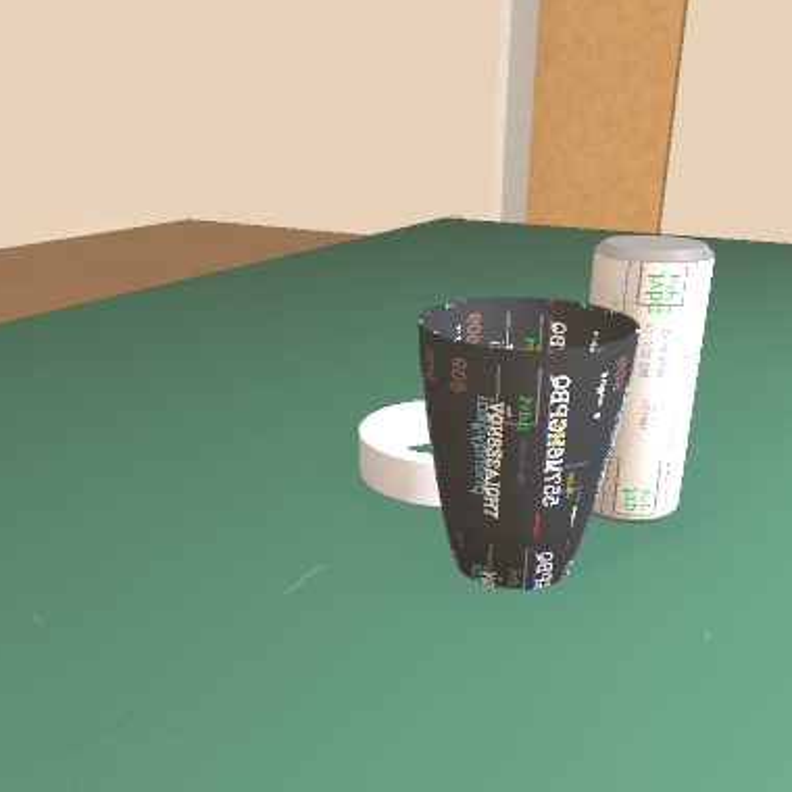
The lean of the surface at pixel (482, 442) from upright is 8 degrees.
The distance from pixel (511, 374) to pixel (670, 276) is 10.8 centimetres.
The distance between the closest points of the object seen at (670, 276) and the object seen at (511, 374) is 1.6 centimetres.
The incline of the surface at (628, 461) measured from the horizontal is 90 degrees.
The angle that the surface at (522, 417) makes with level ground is 84 degrees.
